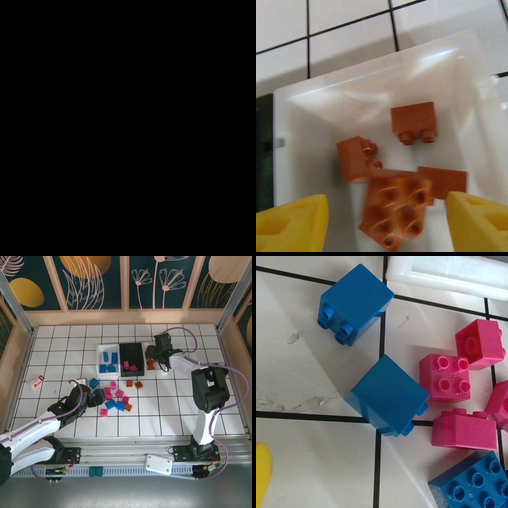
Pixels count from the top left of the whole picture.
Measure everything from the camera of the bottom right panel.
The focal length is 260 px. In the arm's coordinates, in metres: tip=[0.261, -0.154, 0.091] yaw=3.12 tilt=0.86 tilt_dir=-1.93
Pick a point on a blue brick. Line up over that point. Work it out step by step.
Blue brick: pixel (389, 394)
Where the gripper would land: (351, 454)
Offset right in the image ≈ 0.014 m
Offset up in the image ≈ 0.033 m
Image right, in the arm's axes = (cos(yaw), sin(yaw)) = (cos(3.12), sin(3.12)) = (-1.000, 0.022)
Image up, in the arm's axes = (-sin(yaw), cos(yaw)) = (-0.022, -1.000)
Move = offset right · image right + offset up · image up = 0.014 · (-1.000, 0.022) + 0.033 · (-0.022, -1.000) = (-0.015, -0.033) m
Goal = tip + move = (0.261, -0.154) + (-0.015, -0.033) = (0.246, -0.187) m
Distance to move = √((-0.015)² + (-0.033)²) = 0.036 m
Lined up before the move (within 0.02 m)? 0.036 ≥ 0.02, so no
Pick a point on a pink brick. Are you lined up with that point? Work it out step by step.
Pink brick: pixel (464, 429)
Where the gripper would land: (351, 454)
Offset right in the image ≈ 0.064 m
Offset up in the image ≈ 0.014 m
Image right, in the arm's axes = (cos(yaw), sin(yaw)) = (cos(3.12), sin(3.12)) = (-1.000, 0.022)
Image up, in the arm's axes = (-sin(yaw), cos(yaw)) = (-0.022, -1.000)
Move = offset right · image right + offset up · image up = 0.064 · (-1.000, 0.022) + 0.014 · (-0.022, -1.000) = (-0.064, -0.013) m
Goal = tip + move = (0.261, -0.154) + (-0.064, -0.013) = (0.197, -0.167) m
Distance to move = √((-0.064)² + (-0.013)²) = 0.065 m
Lined up (within 0.02 m)? 0.065 ≥ 0.02, so no
